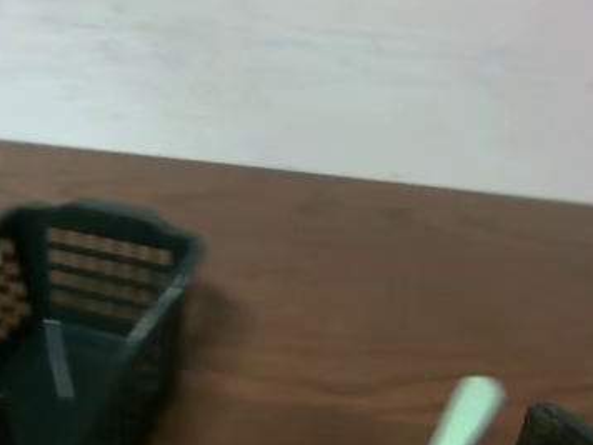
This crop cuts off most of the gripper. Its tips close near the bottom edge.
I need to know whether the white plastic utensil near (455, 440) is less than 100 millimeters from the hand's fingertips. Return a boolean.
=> false
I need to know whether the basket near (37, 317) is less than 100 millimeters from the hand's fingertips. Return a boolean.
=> false
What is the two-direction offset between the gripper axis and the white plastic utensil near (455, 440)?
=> 111 millimeters right, 161 millimeters down
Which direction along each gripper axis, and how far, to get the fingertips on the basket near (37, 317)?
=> 150 millimeters left, 124 millimeters down, 232 millimeters forward
